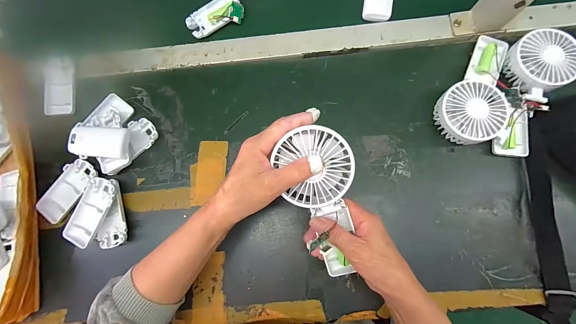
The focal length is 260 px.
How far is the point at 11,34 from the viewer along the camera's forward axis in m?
0.48

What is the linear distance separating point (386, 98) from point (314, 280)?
293 mm

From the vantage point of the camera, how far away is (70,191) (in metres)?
0.40

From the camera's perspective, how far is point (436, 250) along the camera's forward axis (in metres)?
0.36

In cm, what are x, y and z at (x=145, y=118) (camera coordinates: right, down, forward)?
(-22.0, -6.7, 40.2)

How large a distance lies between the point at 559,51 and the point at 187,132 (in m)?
0.55

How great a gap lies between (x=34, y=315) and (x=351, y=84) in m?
0.57

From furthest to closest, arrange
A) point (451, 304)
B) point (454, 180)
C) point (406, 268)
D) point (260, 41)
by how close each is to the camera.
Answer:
point (260, 41), point (454, 180), point (451, 304), point (406, 268)

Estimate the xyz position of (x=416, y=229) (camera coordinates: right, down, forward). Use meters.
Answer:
(0.184, 0.097, 0.373)

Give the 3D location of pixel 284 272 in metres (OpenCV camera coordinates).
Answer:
(-0.005, 0.157, 0.371)

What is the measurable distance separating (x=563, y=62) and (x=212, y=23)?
1.721 ft

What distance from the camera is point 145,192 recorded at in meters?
0.39

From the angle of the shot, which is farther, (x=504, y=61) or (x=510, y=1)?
(x=504, y=61)

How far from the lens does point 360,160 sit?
1.301ft

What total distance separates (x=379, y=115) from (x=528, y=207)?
0.24 m

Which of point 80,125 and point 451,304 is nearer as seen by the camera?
point 451,304

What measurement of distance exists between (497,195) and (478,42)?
0.24 m

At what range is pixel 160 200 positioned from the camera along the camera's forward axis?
0.39 meters

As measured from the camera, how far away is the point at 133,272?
284 millimetres

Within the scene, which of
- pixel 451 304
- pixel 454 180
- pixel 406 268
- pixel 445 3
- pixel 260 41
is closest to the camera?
pixel 406 268

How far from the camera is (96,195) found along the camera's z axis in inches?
15.14

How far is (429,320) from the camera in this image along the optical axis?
26.4 cm

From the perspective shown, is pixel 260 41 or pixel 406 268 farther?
pixel 260 41
